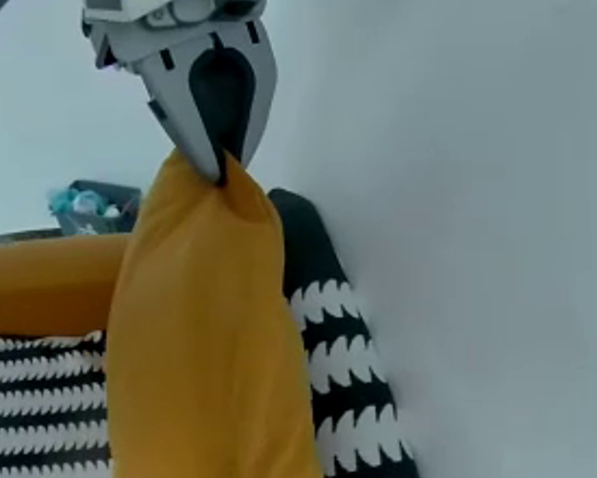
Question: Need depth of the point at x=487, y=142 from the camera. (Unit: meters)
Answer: approx. 0.209 meters

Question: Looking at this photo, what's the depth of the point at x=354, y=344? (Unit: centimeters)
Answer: approx. 29.1 centimeters

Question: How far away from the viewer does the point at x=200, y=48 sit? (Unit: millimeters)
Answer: approx. 201 millimeters

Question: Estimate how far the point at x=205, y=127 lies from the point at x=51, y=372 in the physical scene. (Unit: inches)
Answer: approx. 20.1 inches

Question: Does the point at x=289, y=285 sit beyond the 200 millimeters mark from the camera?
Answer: yep

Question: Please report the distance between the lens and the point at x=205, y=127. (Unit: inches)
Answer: approx. 8.7 inches

